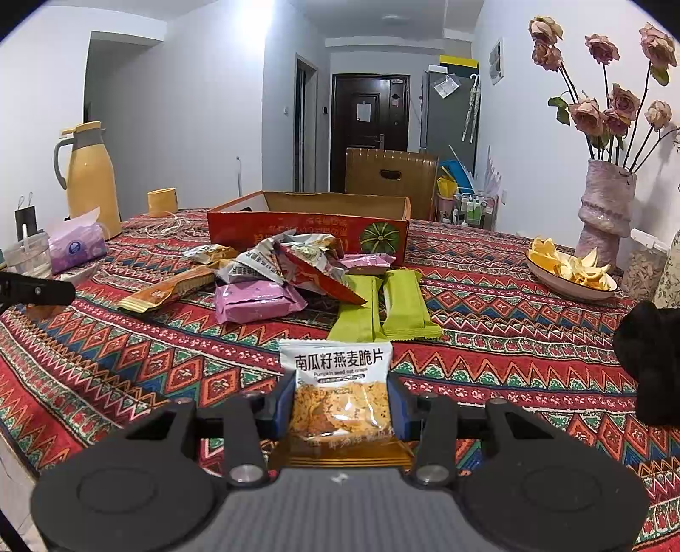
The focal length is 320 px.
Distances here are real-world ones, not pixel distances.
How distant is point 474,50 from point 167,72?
3.315 m

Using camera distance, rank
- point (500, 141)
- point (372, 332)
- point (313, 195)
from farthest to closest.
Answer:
point (500, 141), point (313, 195), point (372, 332)

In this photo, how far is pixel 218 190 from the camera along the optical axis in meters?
2.906

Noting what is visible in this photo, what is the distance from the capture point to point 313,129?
3828mm

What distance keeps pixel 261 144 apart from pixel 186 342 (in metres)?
2.863

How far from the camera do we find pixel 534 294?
15.62 inches

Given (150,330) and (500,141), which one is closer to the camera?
(150,330)

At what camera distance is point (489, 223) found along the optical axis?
193.7 centimetres

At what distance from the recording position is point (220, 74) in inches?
90.38

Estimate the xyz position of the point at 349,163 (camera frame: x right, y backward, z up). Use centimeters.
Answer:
(3.4, -127.5, 62.5)

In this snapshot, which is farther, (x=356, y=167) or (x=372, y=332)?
(x=356, y=167)

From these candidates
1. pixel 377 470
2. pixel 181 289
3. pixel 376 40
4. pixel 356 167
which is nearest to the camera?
pixel 377 470

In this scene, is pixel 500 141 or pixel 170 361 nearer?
pixel 170 361

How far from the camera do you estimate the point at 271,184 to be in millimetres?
3007

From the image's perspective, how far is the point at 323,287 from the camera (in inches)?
11.94

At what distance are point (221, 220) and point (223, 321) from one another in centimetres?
25.3

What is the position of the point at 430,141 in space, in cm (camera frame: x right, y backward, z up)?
(86.4, -268.6, 160.8)

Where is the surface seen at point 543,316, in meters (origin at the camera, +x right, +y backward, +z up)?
(0.256, -0.342, -0.012)

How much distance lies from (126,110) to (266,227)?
3.989m

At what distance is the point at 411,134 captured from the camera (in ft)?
13.658

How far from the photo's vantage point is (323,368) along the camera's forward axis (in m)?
0.153

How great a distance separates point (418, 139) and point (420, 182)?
3.661m

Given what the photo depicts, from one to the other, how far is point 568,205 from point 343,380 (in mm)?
1156
